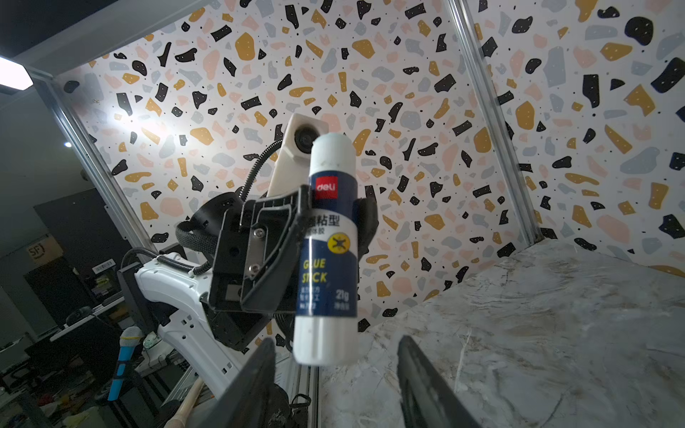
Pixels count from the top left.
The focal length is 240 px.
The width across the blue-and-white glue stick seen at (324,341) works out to one inch.
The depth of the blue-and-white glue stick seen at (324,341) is three inches.
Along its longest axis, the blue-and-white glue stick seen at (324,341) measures four inches.
